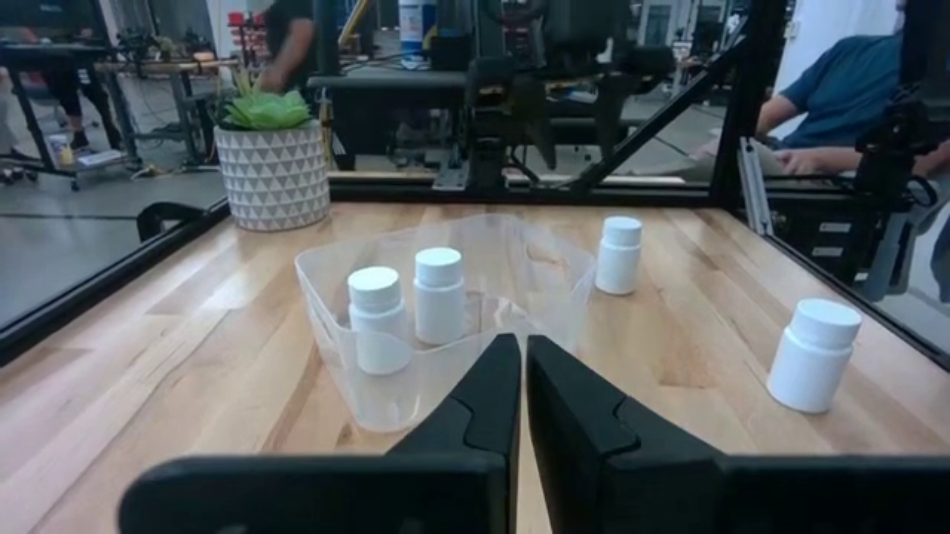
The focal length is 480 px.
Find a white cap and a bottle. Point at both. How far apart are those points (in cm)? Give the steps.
White cap: at (374, 291), depth ~ 32.0 cm
Bottle: at (817, 347), depth ~ 31.2 cm
Gap in the image plane ~ 29.3 cm
Depth gap = 32.0 - 31.2 = 0.8 cm
Total distance = sqrt(gap in the image plane**2 + depth gap**2) = sqrt(29.3**2 + 0.8**2) = 29.3 cm
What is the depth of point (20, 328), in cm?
39.8
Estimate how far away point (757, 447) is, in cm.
29.5
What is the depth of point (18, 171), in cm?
323.8
